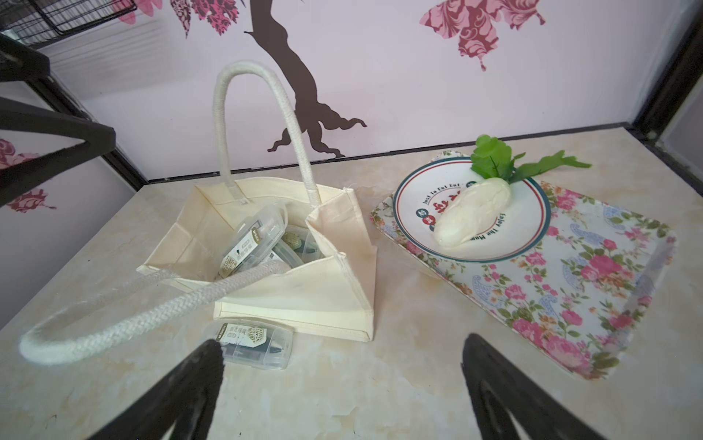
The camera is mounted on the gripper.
Depth check: which is nearer the camera, the floral tray at (569, 294) or the plate at (438, 180)?
[A] the floral tray
[B] the plate
[A] the floral tray
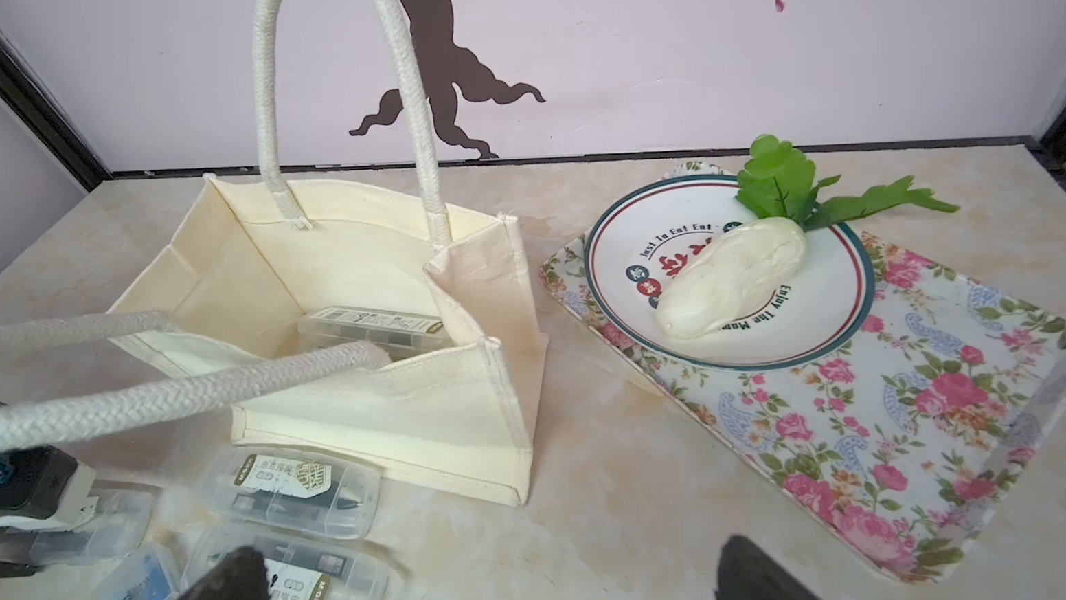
Depth check: which is nearer the camera, the bag at (277, 249) or the plate at (662, 224)?
[A] the plate
[B] the bag
[B] the bag
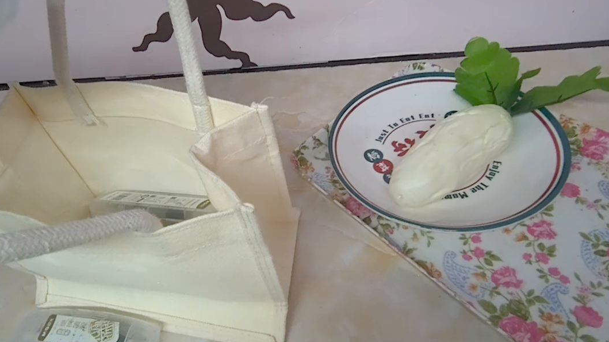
Depth check: which is nearer the camera, the bag at (71, 143) or the plate at (397, 110)?
[A] the plate
[B] the bag
[B] the bag
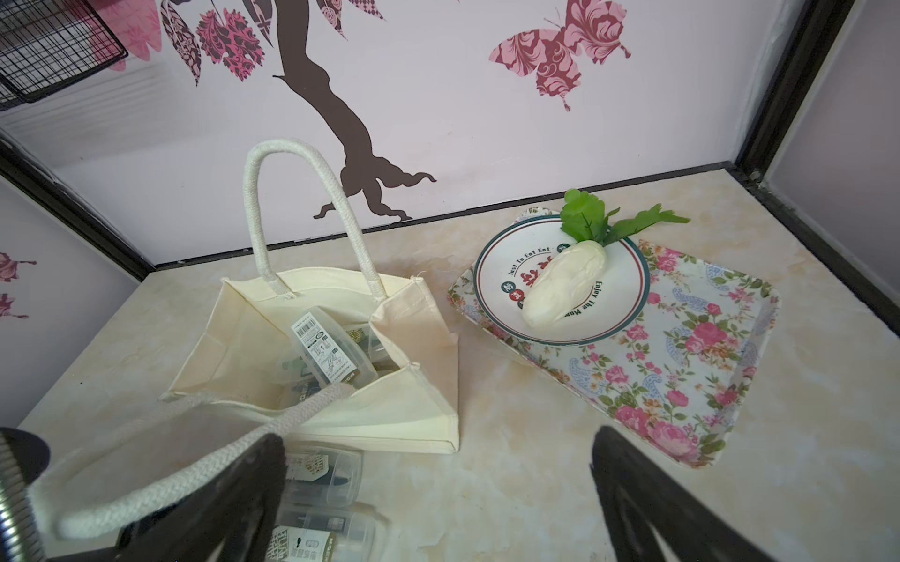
Depth check: which is nearer the camera, the bag at (398, 414) or the white radish at (564, 285)?
[A] the white radish
[B] the bag
[B] the bag
